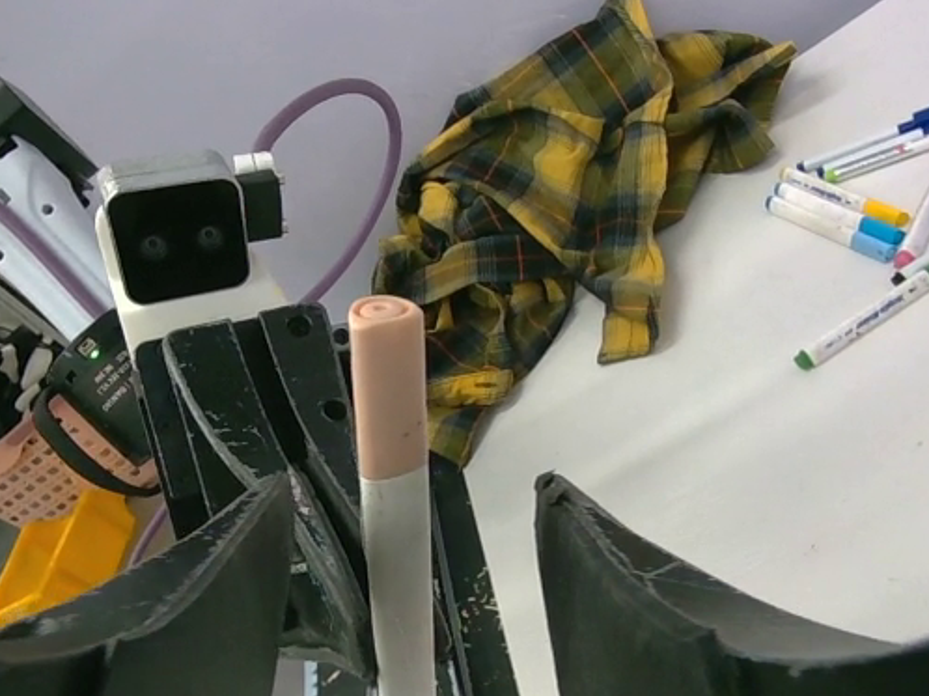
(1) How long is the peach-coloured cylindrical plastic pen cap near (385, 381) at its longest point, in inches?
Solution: 1.2
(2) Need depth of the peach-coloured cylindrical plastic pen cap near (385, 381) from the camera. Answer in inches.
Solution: 4.5
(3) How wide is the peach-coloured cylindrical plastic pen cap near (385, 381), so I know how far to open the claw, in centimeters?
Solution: 1.1
